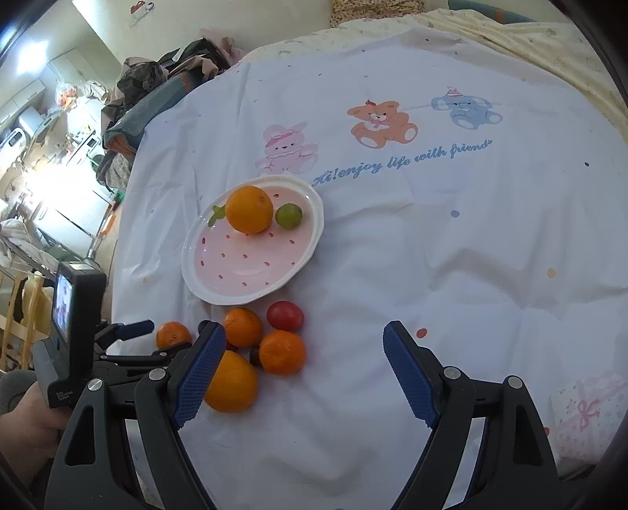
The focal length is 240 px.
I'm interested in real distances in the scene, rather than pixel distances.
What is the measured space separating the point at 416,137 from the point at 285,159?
20.6 cm

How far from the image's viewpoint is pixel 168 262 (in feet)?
1.05

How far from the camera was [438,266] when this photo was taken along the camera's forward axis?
20.7 cm

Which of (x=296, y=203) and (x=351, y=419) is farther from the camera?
(x=296, y=203)

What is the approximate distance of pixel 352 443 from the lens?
14.7cm

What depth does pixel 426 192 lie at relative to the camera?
24.6 centimetres

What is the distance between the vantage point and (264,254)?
0.30m

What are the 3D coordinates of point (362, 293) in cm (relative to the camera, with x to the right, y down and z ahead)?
(5.4, 3.1, 22.3)

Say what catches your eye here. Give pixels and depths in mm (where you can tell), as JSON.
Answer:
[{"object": "green grape", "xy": [289, 215], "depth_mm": 287}, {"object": "lone orange", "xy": [173, 334], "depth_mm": 239}, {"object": "pink strawberry-pattern plate", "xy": [251, 290]}]

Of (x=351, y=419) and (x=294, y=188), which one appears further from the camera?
(x=294, y=188)

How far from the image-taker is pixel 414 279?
0.21 metres

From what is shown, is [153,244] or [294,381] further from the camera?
[153,244]

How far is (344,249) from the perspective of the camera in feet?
0.83

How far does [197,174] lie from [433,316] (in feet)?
1.49

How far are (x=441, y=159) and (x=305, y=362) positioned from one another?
0.29 meters

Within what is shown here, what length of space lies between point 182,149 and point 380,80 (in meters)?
0.47

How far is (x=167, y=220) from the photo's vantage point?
0.38 m

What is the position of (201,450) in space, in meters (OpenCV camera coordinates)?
(-0.106, 0.194, 0.174)
